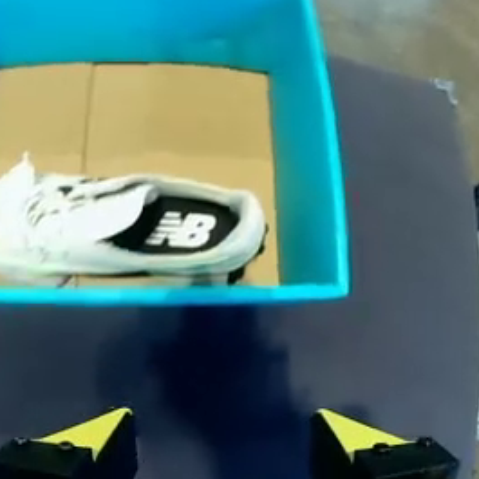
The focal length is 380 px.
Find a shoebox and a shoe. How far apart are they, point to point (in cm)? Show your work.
Shoebox: pixel (187, 75), depth: about 40.0 cm
Shoe: pixel (38, 228), depth: about 27.6 cm
Difference in the image plane: about 22.2 cm
Depth difference = 40.0 - 27.6 = 12.4 cm
Distance = sqrt(difference in the image plane^2 + depth difference^2) = sqrt(22.2^2 + 12.4^2) = 25.4 cm
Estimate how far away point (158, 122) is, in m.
0.390
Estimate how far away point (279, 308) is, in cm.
40.0
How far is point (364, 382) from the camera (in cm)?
41.1
